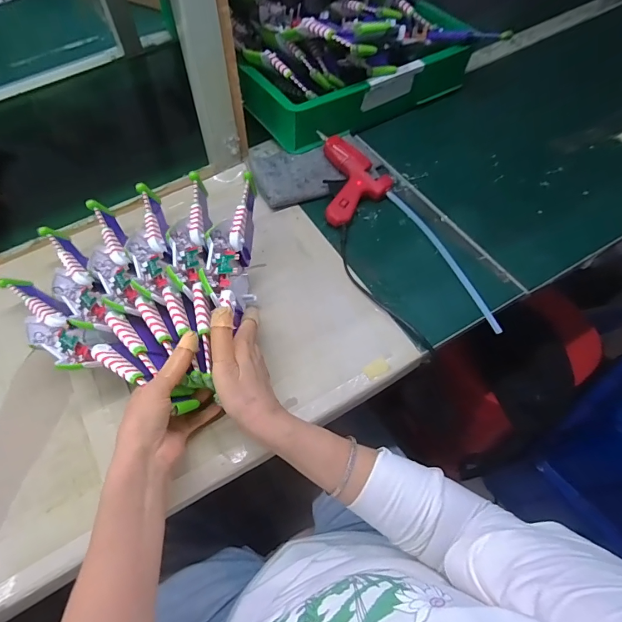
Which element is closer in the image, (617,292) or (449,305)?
(449,305)

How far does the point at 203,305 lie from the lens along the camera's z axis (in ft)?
1.342

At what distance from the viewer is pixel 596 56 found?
817 millimetres

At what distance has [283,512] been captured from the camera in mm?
776

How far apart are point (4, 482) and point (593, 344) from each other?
91.8 centimetres

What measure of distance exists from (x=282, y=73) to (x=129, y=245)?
378mm

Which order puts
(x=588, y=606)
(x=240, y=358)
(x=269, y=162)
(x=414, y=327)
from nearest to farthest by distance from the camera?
(x=588, y=606)
(x=240, y=358)
(x=414, y=327)
(x=269, y=162)

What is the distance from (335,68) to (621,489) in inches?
33.39

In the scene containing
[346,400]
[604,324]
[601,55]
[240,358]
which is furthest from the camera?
[604,324]

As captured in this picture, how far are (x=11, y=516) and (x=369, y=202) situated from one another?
0.581m

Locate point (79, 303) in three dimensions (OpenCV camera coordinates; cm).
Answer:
(-25.6, -0.8, 41.2)

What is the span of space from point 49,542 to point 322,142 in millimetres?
620

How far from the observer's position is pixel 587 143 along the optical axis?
2.257 feet

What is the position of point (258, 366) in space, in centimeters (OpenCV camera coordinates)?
(-5.3, 5.5, 38.0)

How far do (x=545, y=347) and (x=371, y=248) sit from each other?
1.371 ft

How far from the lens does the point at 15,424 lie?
1.393 ft

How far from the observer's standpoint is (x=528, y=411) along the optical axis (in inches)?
27.35

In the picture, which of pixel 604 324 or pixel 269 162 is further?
pixel 604 324

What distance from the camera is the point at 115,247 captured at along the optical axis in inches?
17.75

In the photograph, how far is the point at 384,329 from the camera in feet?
1.631

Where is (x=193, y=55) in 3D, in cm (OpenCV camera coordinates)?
(-14.6, -31.1, 49.0)

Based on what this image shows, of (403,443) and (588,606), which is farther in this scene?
(403,443)

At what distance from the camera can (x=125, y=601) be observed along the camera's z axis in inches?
11.03
